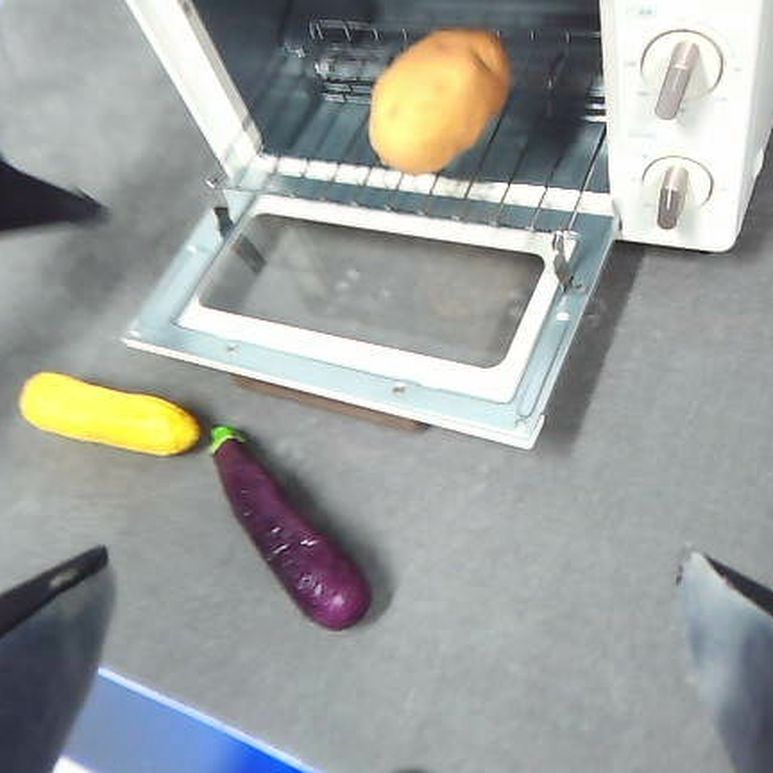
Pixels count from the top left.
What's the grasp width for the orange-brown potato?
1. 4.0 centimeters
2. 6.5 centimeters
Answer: 2.
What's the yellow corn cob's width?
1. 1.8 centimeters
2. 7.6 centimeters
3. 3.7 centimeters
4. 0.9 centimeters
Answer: 3.
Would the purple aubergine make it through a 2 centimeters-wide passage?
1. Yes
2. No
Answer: 2.
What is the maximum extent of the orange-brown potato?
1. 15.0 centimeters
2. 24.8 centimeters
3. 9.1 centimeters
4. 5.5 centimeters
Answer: 3.
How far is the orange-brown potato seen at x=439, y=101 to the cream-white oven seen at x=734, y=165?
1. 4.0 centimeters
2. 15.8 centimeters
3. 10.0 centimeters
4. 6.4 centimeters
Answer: 2.
